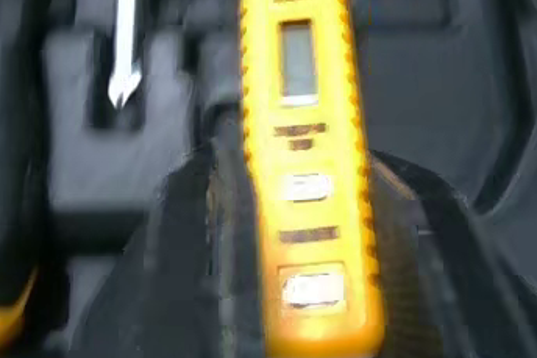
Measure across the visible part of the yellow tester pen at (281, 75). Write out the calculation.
True size ≈ 1.9 cm
Edge pixels: (242, 80), (354, 68)
Size in the image = √((354 - 242)² + (80 - 68)²) = 113 px
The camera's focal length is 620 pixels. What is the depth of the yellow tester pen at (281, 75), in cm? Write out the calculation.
Depth = focal length · true size / size in the image = 620 · 1.9 / 113 = 10.4 cm
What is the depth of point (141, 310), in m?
0.06
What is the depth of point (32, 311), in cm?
12.0
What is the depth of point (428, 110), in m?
0.13
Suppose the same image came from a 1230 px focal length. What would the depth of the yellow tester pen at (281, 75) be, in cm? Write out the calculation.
Depth = focal length · true size / size in the image = 1230 · 1.9 / 113 = 20.7 cm
